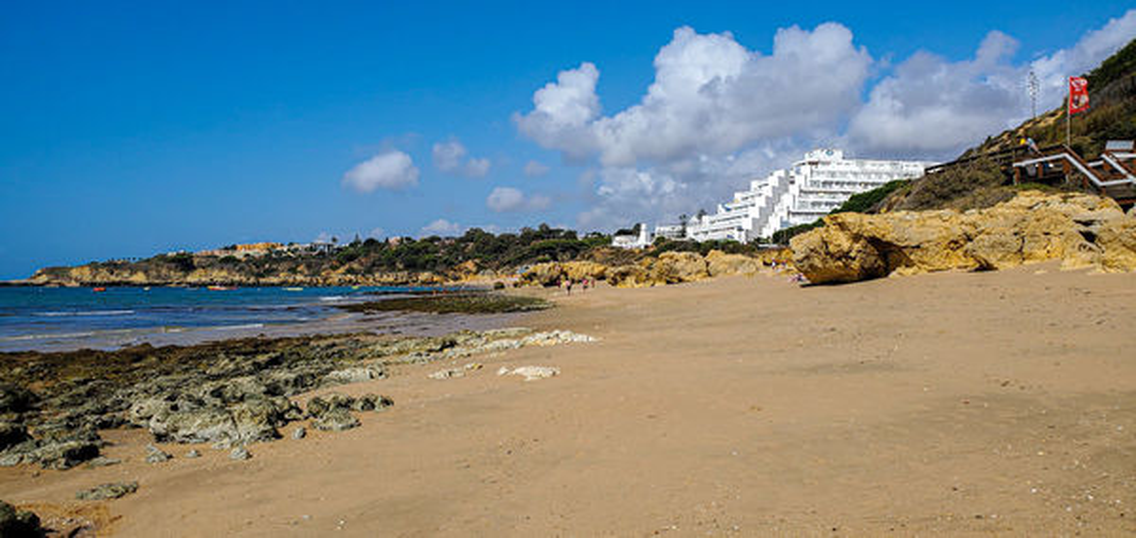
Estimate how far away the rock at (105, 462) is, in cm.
637.7
